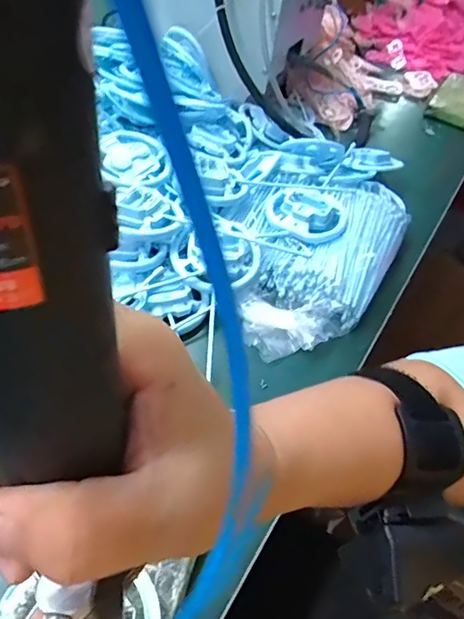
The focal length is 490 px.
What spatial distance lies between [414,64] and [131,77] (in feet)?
2.332

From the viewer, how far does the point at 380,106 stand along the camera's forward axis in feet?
3.397

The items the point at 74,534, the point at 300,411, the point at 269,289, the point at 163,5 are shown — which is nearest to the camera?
the point at 74,534

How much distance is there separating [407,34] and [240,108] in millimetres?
626

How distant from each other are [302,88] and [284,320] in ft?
1.793

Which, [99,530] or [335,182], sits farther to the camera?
[335,182]

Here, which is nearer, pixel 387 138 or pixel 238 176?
pixel 238 176

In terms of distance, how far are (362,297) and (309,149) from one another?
273 mm

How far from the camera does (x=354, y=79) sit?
3.191 ft

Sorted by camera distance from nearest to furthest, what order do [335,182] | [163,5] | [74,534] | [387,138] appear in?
1. [74,534]
2. [335,182]
3. [163,5]
4. [387,138]

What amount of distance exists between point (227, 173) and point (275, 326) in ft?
0.713

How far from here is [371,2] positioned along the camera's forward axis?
1202mm

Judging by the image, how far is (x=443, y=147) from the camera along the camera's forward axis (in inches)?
36.85

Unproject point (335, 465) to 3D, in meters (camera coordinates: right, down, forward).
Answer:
(0.043, 0.065, 0.204)

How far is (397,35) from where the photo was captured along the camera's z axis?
1.177m

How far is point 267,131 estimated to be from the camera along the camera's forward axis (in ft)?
2.489

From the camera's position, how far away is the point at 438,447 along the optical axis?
22.0 centimetres

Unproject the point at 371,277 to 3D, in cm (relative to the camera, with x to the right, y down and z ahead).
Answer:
(17.0, -3.9, 59.8)

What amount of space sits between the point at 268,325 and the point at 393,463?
0.339 metres

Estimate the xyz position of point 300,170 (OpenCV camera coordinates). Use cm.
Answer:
(10.0, -20.2, 71.5)

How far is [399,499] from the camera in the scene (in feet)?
0.743

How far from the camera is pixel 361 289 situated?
1.910 feet
